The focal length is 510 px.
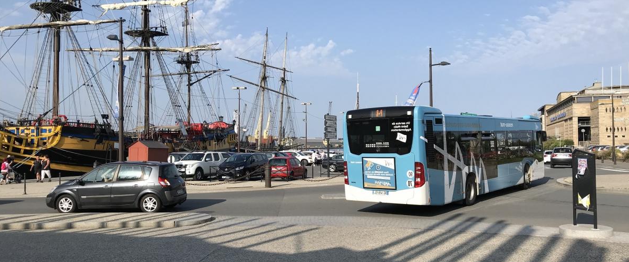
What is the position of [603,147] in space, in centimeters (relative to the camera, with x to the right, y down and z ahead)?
(3624, 212, 6339)

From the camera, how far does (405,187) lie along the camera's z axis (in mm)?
11953

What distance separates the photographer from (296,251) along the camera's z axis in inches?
306

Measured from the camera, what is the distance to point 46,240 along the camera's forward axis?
357 inches

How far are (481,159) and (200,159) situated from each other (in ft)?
58.5

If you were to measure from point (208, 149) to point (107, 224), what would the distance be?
157ft

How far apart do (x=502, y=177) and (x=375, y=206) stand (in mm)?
4938

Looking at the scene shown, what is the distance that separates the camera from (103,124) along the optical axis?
135ft

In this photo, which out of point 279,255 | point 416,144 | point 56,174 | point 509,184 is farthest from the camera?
point 56,174

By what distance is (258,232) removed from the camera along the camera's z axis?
383 inches

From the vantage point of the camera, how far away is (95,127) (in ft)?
132

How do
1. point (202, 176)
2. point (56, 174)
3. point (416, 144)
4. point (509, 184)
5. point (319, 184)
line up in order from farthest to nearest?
point (56, 174)
point (202, 176)
point (319, 184)
point (509, 184)
point (416, 144)

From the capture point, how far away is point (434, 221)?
1139cm

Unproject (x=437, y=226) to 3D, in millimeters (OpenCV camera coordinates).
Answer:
(2552, 1975, 10453)

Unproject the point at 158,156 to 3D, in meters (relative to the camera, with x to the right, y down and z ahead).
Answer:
(-8.51, 1.41, 27.56)

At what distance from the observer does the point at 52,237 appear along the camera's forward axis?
9348mm

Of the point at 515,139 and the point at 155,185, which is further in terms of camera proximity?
the point at 515,139

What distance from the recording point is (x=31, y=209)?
1496 centimetres

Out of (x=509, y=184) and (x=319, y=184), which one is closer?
(x=509, y=184)

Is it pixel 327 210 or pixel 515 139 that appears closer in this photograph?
pixel 327 210

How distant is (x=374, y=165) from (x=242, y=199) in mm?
6452

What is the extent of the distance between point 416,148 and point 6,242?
27.8 ft

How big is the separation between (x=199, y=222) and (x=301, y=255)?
13.5 ft
